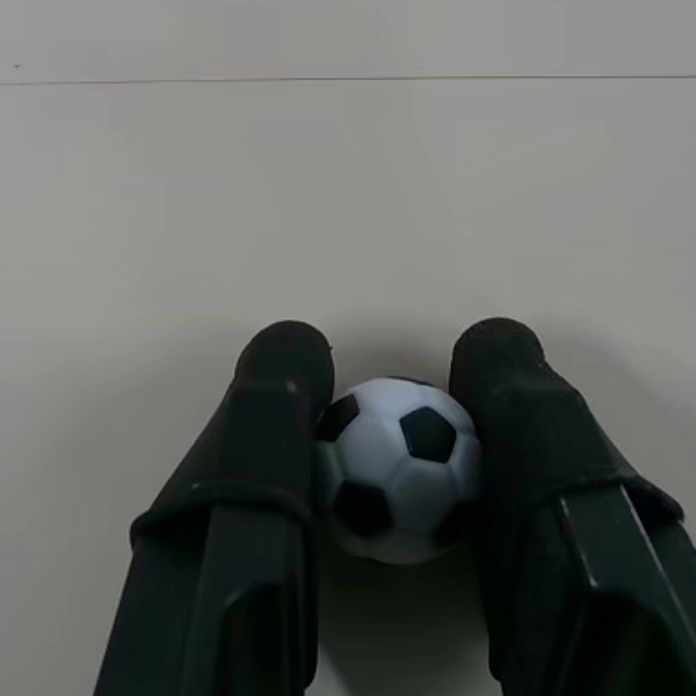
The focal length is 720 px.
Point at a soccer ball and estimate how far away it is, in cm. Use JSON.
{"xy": [398, 451], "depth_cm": 7.6}
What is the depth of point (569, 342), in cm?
10.5
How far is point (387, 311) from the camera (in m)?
0.110
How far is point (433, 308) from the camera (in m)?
0.110
